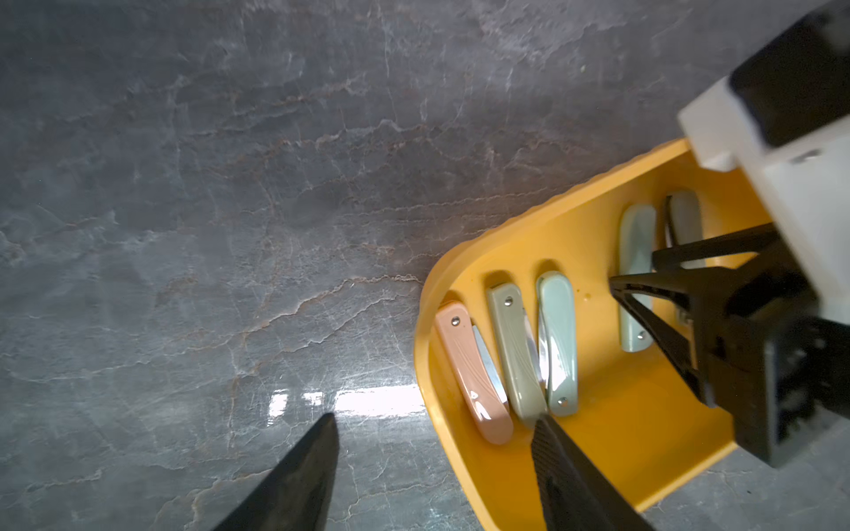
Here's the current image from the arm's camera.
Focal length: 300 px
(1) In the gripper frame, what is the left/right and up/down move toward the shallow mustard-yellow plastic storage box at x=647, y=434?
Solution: right by 134 mm and down by 83 mm
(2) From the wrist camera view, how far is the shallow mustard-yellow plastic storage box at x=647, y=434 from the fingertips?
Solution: around 167 mm
